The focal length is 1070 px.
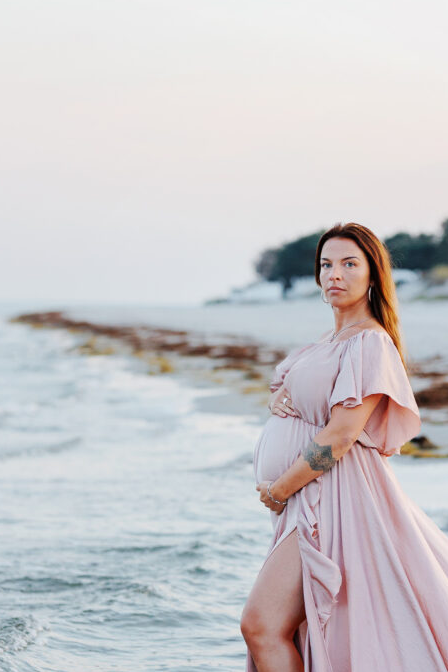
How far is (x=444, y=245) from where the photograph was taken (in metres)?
66.8

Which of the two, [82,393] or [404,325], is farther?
[404,325]

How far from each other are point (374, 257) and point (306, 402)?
576 millimetres

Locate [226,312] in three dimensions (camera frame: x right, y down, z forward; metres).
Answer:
(0.19, -1.69, 77.19)

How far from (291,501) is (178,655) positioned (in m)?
2.28

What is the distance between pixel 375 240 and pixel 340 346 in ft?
1.39

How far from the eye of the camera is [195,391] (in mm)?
19939

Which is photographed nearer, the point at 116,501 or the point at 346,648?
the point at 346,648

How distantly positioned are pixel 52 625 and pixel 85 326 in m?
53.5

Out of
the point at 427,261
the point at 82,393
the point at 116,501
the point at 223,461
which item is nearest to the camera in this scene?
the point at 116,501

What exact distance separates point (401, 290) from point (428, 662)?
56787 millimetres

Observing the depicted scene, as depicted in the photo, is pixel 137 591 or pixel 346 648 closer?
pixel 346 648

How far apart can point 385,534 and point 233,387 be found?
16443 millimetres

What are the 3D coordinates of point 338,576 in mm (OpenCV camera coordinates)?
(375, 787, 3505)

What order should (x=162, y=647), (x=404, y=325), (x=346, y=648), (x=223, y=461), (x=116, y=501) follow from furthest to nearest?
(x=404, y=325) > (x=223, y=461) > (x=116, y=501) > (x=162, y=647) > (x=346, y=648)

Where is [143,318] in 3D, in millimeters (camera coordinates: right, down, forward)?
(-5356, -1165, 71383)

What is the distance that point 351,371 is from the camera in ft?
11.7

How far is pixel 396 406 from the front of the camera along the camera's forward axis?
12.1ft

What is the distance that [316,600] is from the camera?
356 centimetres

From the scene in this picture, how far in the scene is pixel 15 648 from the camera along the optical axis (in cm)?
573

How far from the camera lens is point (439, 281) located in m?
54.5

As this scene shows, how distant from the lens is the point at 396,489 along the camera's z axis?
366 centimetres

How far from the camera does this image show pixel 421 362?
73.9 ft
